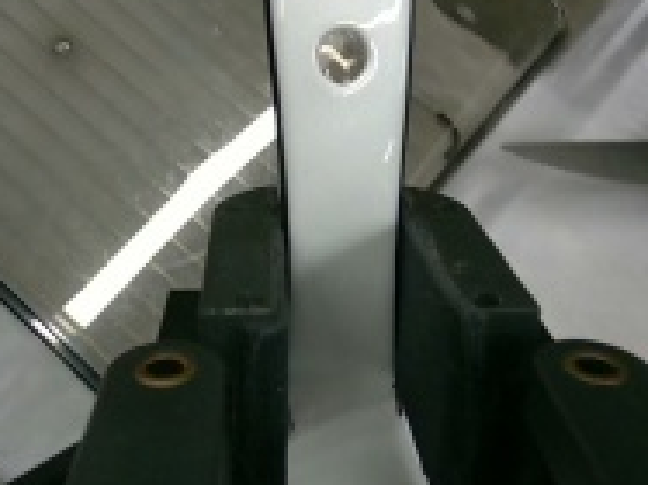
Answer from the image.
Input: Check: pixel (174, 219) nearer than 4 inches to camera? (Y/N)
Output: N.
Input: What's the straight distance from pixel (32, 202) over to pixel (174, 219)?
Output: 1.8 inches.
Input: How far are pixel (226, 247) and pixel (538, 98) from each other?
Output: 8.9 inches.
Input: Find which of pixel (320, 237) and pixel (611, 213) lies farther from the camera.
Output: Pixel (611, 213).
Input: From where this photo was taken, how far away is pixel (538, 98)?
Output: 11.3 inches.
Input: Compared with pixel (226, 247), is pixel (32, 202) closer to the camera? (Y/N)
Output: N.
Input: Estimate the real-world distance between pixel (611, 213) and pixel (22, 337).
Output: 8.1 inches.
